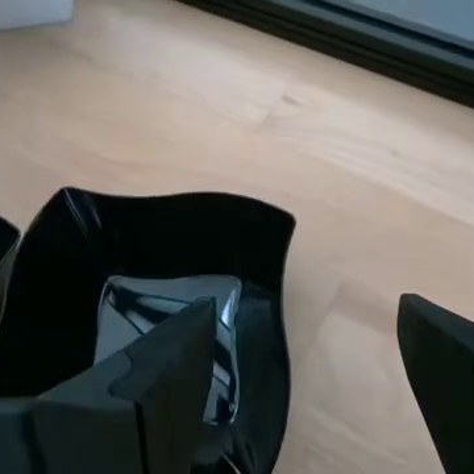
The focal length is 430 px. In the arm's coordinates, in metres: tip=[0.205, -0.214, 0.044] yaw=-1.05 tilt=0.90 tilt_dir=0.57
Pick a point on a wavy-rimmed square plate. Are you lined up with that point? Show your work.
Wavy-rimmed square plate: pixel (157, 282)
Where the gripper would land if lowered straight down: (300, 367)
Error right in the picture ≈ -0.056 m
Error up in the picture ≈ 0.032 m
Picture right, in the arm's axes = (cos(yaw), sin(yaw)) = (cos(-1.05), sin(-1.05)) = (0.498, -0.867)
Picture up, in the arm's axes = (-sin(yaw), cos(yaw)) = (0.867, 0.498)
Move = error right × picture right + error up × picture up = -0.056 × (0.498, -0.867) + 0.032 × (0.867, 0.498) = (0.000, 0.064) m
Goal = tip + move = (0.205, -0.214) + (0.000, 0.064) = (0.205, -0.150) m
Distance to move = √(0.000² + 0.064²) = 0.064 m
Lined up (within 0.02 m)? 0.064 ≥ 0.02, so no
